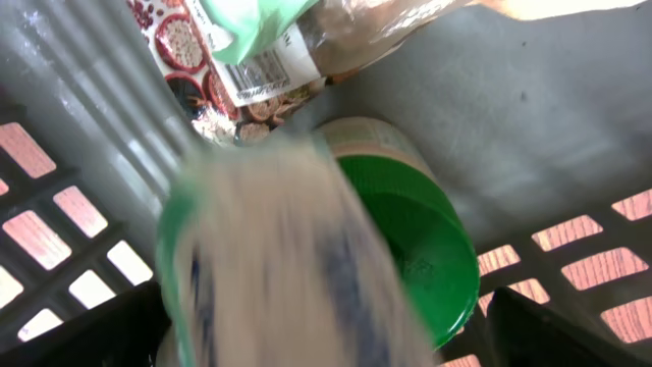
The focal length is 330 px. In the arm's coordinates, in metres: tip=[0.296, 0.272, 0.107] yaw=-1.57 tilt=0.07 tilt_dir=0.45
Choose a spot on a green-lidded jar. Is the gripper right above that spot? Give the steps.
Green-lidded jar: pixel (446, 251)
Spot straight below the gripper: (330, 186)
Error right in the picture ≈ 0.033 m
Error up in the picture ≈ 0.018 m (measured parallel to the ground, though from here the point appears below the landing spot)
Picture right, in the arm's axes = (cos(yaw), sin(yaw)) = (cos(-1.57), sin(-1.57)) = (0.001, -1.000)
Picture up, in the arm's axes = (-sin(yaw), cos(yaw)) = (1.000, 0.001)
Move = error right * picture right + error up * picture up = 0.033 * (0.001, -1.000) + 0.018 * (1.000, 0.001) = (0.018, -0.033) m
Goal = tip + move = (0.296, 0.272) + (0.018, -0.033) = (0.314, 0.239) m
Distance to move = sqrt(0.018^2 + (-0.033)^2) = 0.038 m
Lined up (within 0.02 m)? 0.038 >= 0.02, so no
